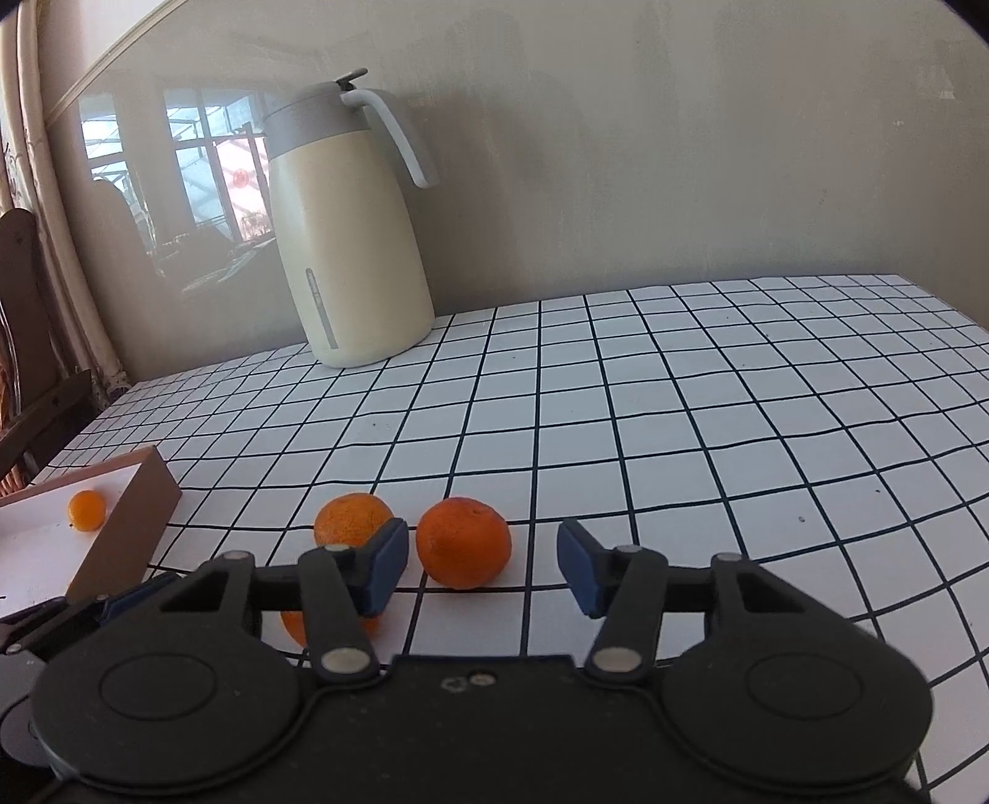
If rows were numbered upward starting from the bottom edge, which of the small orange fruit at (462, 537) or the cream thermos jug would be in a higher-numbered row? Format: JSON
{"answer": "the cream thermos jug"}
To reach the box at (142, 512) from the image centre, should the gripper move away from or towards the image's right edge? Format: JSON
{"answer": "away from"}
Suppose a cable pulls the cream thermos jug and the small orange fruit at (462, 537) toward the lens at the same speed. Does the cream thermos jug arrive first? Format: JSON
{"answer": "no"}
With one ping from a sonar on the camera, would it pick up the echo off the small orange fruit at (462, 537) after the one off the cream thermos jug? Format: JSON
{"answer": "no"}
